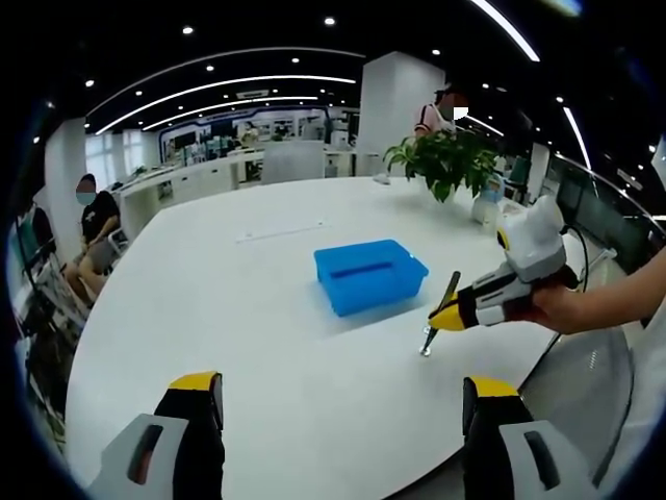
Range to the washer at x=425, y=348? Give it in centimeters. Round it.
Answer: About 28 cm.
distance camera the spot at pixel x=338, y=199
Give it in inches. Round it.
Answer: About 32 in.
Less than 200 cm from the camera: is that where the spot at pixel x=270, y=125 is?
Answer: No.
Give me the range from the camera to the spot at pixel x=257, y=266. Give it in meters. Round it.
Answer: About 0.44 m.
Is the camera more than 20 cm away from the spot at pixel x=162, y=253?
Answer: Yes.
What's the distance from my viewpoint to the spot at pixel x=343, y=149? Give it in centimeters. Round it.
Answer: About 278 cm.
